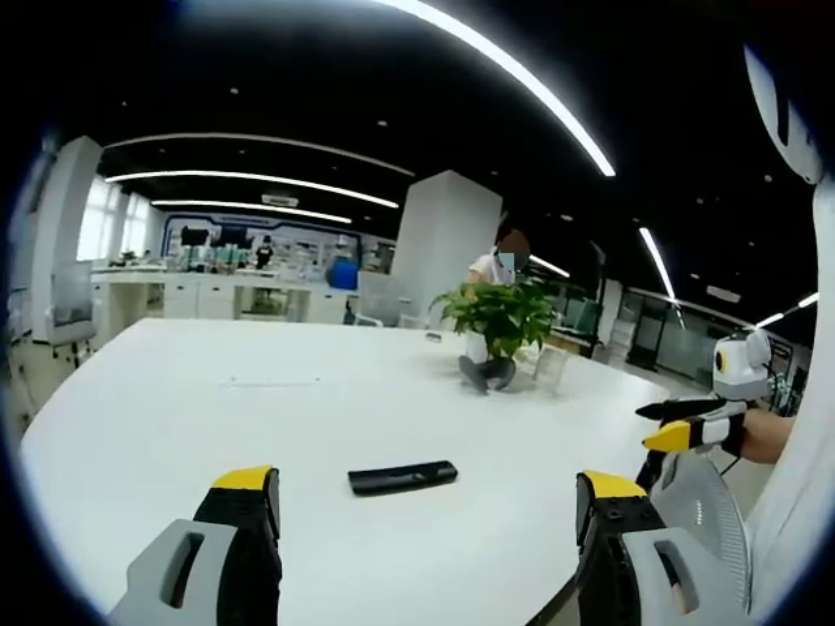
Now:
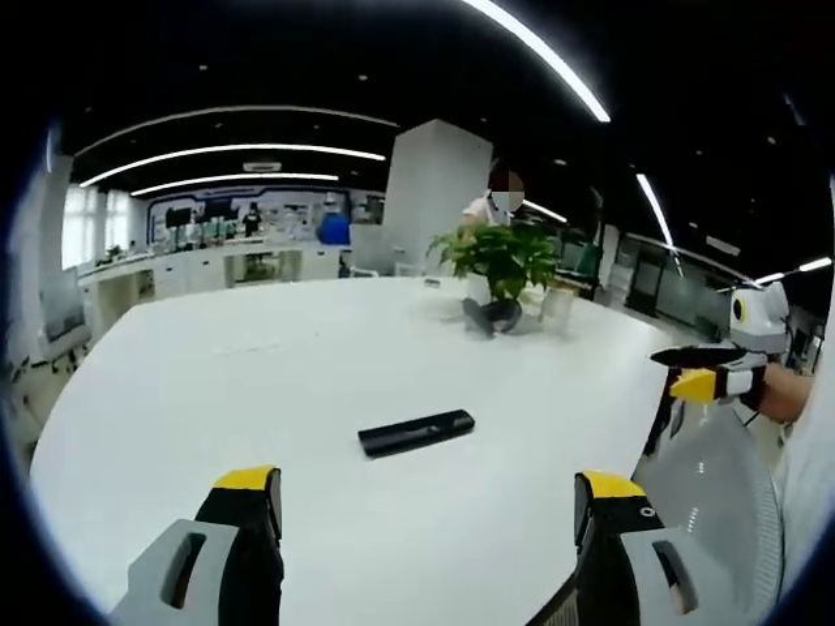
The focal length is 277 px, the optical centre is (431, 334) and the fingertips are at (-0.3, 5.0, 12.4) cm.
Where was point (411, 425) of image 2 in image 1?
[398, 471]
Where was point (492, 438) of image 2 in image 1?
[476, 488]
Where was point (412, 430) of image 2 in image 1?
[397, 476]
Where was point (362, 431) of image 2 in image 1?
[351, 471]
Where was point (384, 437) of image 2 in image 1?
[371, 479]
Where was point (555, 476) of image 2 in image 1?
[534, 525]
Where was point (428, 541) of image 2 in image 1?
[405, 575]
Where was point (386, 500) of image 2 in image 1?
[369, 535]
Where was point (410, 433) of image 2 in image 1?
[395, 478]
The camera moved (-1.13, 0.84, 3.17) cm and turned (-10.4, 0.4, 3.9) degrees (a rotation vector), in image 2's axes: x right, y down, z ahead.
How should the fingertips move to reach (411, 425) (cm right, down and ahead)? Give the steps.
Match in image 1: (398, 471)
Lens distortion: too large to triangulate
Depth ~ 33.9 cm
Right of the camera ~ -2.5 cm
Down from the camera ~ 11.7 cm
From the fingertips = (right, down, depth) - fingertips = (-2.5, 11.7, 33.9) - (-0.3, 5.0, 12.4) = (-2.2, 6.7, 21.5) cm
Would closing now pinch that exact spot? no
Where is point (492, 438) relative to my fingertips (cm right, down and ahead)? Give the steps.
Match in image 1: (476, 488)
Lens distortion: too large to triangulate
Depth ~ 35.3 cm
Right of the camera ~ 8.4 cm
Down from the camera ~ 14.3 cm
From the fingertips = (right, down, depth) - fingertips = (8.4, 14.3, 35.3) - (-0.3, 5.0, 12.4) = (8.7, 9.3, 22.9) cm
Would closing now pinch that exact spot? no
